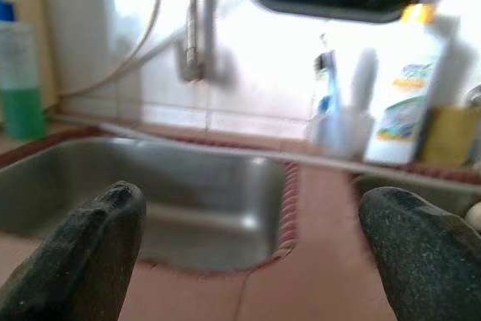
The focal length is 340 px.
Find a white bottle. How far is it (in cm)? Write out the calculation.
Pixel: (414, 56)
Edges: (382, 163), (428, 5)
Apparent size = sqrt((428 - 382)^2 + (163 - 5)^2) = 165 px
Physical size ≈ 22.2 cm
Depth = focal length * physical size / apparent size = 340 * 22.2 / 165 = 45.7 cm
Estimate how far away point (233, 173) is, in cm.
57.2
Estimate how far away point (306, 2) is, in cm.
50.1
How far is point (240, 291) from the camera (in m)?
0.254
